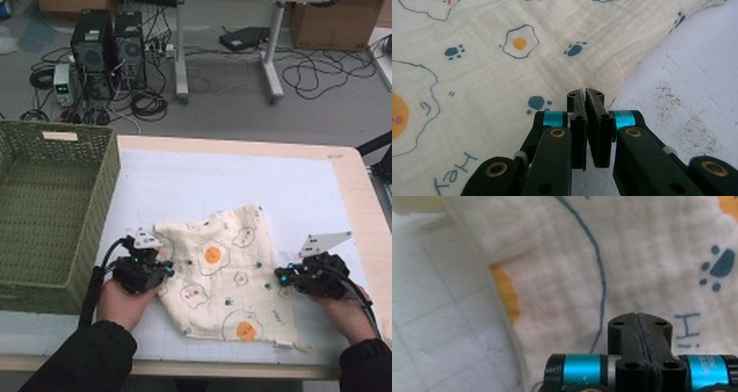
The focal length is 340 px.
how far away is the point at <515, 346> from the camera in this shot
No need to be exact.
Approx. 111 millimeters.
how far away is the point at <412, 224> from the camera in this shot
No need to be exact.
Approx. 135 millimeters.
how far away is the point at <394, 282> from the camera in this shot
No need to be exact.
Approx. 122 millimeters.
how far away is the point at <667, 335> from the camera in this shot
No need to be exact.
Approx. 89 millimeters.
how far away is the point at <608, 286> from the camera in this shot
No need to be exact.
Approx. 102 millimeters.
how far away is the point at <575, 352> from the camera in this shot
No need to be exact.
Approx. 98 millimeters.
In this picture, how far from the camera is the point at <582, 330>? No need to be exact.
Approx. 99 millimeters.
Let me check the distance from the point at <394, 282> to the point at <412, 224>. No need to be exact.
Approx. 25 millimeters.
